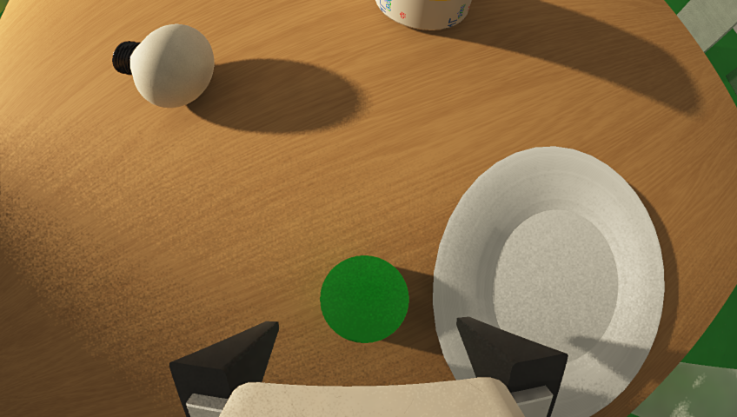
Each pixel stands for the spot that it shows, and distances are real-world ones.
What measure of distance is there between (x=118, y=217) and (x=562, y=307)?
11.57 inches

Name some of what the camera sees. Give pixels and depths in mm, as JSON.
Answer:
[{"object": "plate", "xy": [554, 270], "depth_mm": 172}, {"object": "cylinder", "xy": [364, 299], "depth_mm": 147}, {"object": "bulb", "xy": [168, 64], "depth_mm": 156}]

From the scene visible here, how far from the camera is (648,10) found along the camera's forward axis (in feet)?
0.790

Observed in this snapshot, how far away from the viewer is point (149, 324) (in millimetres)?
168

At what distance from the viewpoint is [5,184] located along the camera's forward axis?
0.631 feet

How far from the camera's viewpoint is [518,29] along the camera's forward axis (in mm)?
220

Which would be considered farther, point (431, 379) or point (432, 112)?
point (432, 112)

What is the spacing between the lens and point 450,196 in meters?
0.187

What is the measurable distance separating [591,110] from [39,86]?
541mm

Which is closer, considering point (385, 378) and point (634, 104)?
point (385, 378)

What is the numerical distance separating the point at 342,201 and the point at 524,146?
121 mm

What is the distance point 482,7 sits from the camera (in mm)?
225

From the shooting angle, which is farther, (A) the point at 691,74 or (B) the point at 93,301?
(A) the point at 691,74

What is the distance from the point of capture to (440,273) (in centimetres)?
16.0

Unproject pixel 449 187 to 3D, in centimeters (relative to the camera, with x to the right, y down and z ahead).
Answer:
(4.7, -1.2, 18.8)

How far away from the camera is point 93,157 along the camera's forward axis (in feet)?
0.642

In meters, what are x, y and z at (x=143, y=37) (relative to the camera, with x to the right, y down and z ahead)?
(-0.204, -0.155, 0.223)

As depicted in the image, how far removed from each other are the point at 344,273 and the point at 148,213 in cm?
14.1
